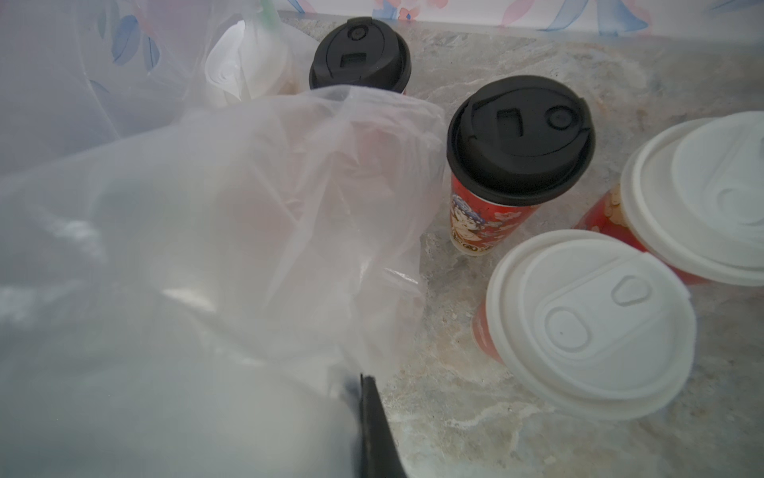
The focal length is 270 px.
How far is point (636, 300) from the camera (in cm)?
12.9
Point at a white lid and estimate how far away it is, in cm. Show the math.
Location: (590, 309)
Opposite edges: (556, 404), (624, 243)
Apparent size = sqrt((624 - 556)^2 + (404 - 243)^2) = 175 px
Real size: about 8.3 cm
Depth = focal length * real size / apparent size = 270 * 8.3 / 175 = 12.8 cm
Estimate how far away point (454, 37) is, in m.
0.454
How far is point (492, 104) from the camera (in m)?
0.186
